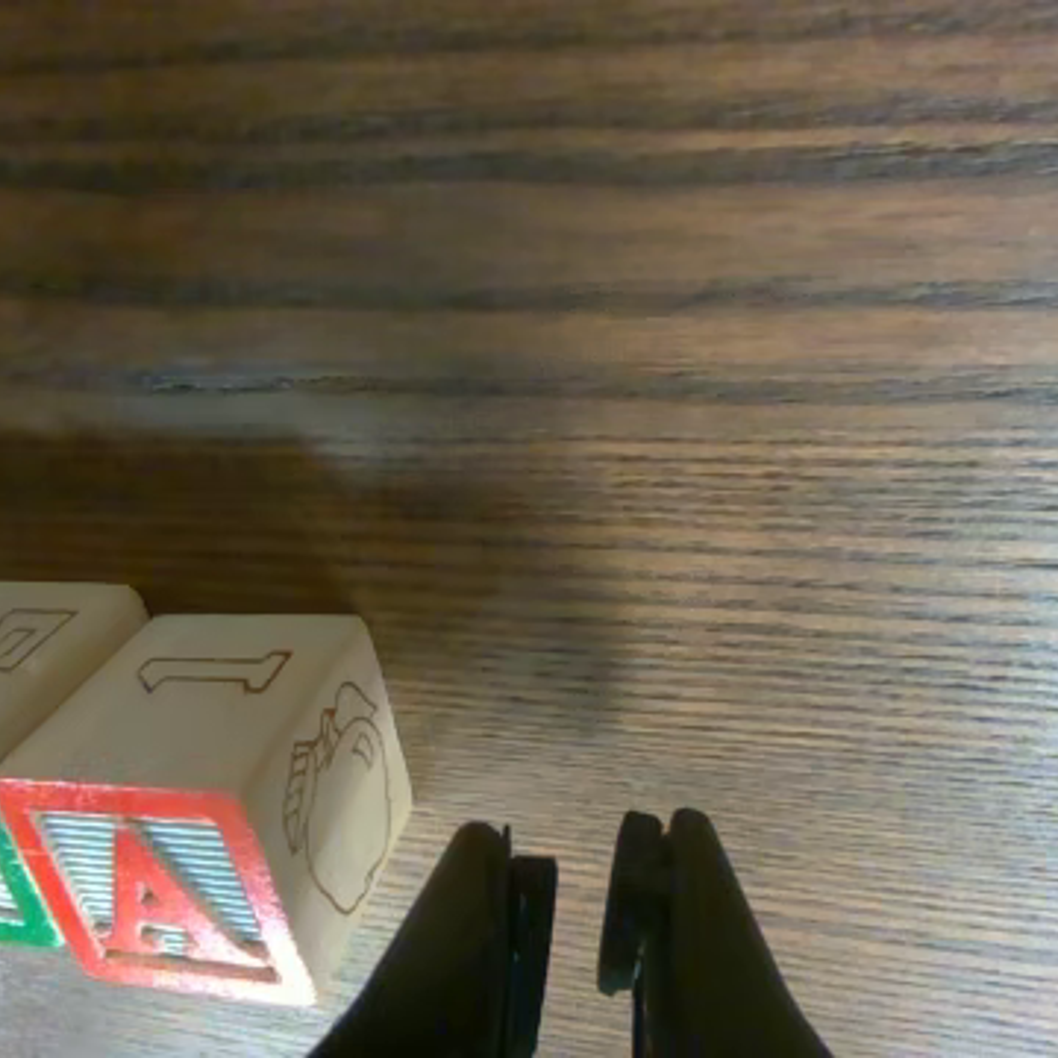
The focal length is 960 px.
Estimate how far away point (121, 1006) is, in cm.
16.7
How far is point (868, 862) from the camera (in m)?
0.111
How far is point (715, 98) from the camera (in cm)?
7.8
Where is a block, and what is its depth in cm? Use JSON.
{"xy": [207, 789], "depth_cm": 8.8}
